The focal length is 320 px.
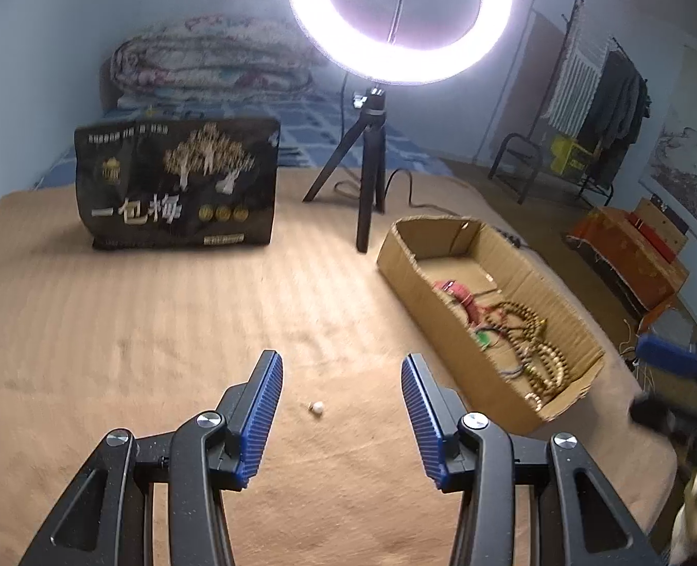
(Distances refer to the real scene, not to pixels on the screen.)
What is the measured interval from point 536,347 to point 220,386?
33.3cm

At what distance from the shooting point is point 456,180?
0.698m

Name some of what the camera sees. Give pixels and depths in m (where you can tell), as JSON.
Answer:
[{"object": "printed bag", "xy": [178, 182], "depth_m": 0.290}, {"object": "ring light tripod", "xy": [369, 170]}, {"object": "bed", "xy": [106, 324], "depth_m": 0.231}, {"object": "small bead", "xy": [317, 407], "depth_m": 0.232}, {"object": "cardboard box", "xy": [446, 324], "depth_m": 0.274}]

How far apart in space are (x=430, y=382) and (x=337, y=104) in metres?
1.277

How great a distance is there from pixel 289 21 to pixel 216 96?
13.97 inches

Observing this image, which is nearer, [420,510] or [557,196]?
[420,510]

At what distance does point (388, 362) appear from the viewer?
28.5 cm

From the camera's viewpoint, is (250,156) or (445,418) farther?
(250,156)

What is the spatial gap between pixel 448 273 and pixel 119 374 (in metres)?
0.383

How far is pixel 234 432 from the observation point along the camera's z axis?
0.235ft

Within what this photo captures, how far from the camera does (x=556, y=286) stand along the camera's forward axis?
46.9 cm

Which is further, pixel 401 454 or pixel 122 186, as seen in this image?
pixel 122 186

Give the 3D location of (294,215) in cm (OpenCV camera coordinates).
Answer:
(-7.5, -9.4, 43.1)

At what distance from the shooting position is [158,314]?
25.9 centimetres

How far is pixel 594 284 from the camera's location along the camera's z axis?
1248 millimetres

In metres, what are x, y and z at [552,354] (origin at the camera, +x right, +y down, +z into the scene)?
(0.246, 0.086, 0.318)

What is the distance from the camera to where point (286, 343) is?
27.4 centimetres

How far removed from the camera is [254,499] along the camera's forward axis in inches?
6.74
